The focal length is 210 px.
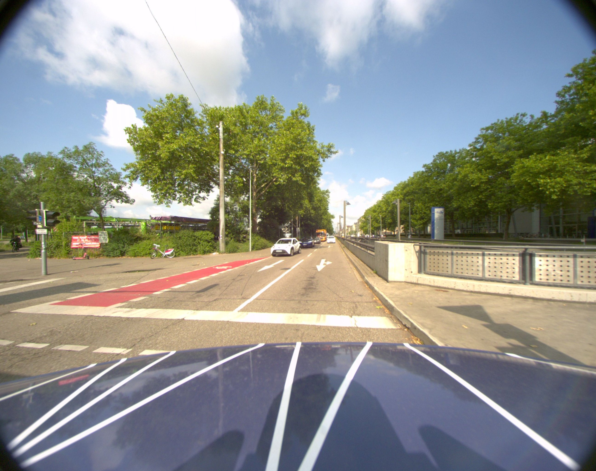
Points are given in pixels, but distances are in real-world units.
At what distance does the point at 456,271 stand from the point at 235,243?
62.2 ft

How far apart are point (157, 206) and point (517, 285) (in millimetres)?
21540

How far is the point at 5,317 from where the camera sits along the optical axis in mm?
4899

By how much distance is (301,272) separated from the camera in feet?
37.3

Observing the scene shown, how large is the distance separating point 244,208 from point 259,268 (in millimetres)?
12588

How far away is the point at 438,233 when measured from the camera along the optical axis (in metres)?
35.2

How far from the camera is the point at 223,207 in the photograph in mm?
18443

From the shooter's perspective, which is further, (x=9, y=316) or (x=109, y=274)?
(x=109, y=274)

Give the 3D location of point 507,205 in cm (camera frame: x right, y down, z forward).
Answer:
(2360, -367, 2368)

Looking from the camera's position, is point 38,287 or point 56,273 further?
point 56,273

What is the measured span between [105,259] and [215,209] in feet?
30.1

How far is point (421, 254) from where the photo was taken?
23184 millimetres

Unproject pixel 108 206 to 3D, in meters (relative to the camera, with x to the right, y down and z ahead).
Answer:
(-14.63, -2.39, 16.04)

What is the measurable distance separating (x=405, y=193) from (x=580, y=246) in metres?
37.3

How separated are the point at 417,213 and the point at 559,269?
155 ft

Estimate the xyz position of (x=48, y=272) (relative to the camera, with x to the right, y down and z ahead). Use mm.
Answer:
(-13759, 1878, 11469)

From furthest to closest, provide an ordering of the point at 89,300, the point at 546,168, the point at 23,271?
the point at 546,168 > the point at 23,271 > the point at 89,300

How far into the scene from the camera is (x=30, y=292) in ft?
24.3

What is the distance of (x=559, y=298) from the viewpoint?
303 centimetres

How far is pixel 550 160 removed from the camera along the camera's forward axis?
16.6m

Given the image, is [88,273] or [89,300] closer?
[89,300]

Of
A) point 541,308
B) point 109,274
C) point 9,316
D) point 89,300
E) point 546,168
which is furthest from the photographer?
point 546,168

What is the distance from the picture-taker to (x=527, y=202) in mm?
24922
